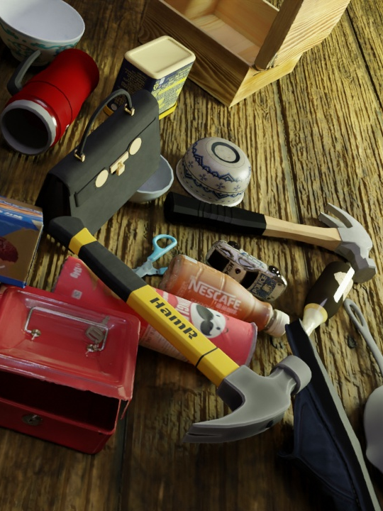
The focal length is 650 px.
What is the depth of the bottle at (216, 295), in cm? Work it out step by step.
Edges: (167, 268), (289, 323)
Physical span parallel to the image plane ≈ 16.7 cm
Span in the image = √((289 − 167)² + (323 − 268)²) = 134 px
Depth = focal length × physical span ÷ span in the image = 650 × 16.7 ÷ 134 = 81.0 cm
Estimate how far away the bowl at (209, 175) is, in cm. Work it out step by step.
Edges: (176, 171), (251, 171)
Physical span parallel to the image plane ≈ 11.4 cm
Span in the image = 251 − 176 = 75 px
Depth = focal length × physical span ÷ span in the image = 650 × 11.4 ÷ 75 = 98.8 cm
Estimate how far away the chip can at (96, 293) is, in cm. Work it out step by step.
Edges: (55, 281), (253, 353)
Physical span parallel to the image plane ≈ 24.0 cm
Span in the image = √((253 − 55)² + (353 − 281)²) = 211 px
Depth = focal length × physical span ÷ span in the image = 650 × 24.0 ÷ 211 = 73.9 cm
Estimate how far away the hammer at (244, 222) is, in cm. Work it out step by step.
Edges: (165, 197), (376, 266)
Physical span parallel to the image plane ≈ 32.7 cm
Span in the image = √((376 − 165)² + (266 − 197)²) = 222 px
Depth = focal length × physical span ÷ span in the image = 650 × 32.7 ÷ 222 = 95.7 cm
